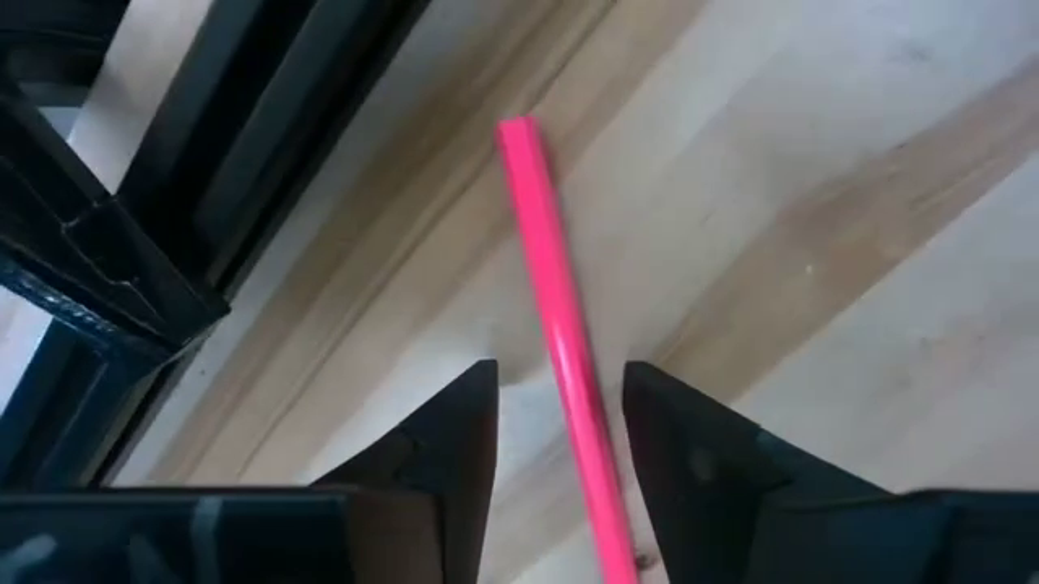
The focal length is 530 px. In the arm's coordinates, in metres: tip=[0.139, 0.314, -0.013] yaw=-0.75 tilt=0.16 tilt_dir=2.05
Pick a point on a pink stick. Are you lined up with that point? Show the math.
Pink stick: pixel (556, 339)
Spot straight below the gripper: (571, 387)
Error right in the image ≈ -0.003 m
Error up in the image ≈ 0.011 m
Image right, in the arm's axes = (cos(yaw), sin(yaw)) = (cos(-0.75), sin(-0.75)) = (0.732, -0.682)
Image up, in the arm's axes = (-sin(yaw), cos(yaw)) = (0.682, 0.732)
Move = error right × image right + error up × image up = -0.003 × (0.732, -0.682) + 0.011 × (0.682, 0.732) = (0.005, 0.010) m
New position = tip + move = (0.139, 0.314) + (0.005, 0.010) = (0.144, 0.324) m
Length of the move = √(0.005² + 0.010²) = 0.011 m
Lined up (within 0.02 m)? 0.011 < 0.02, so yes
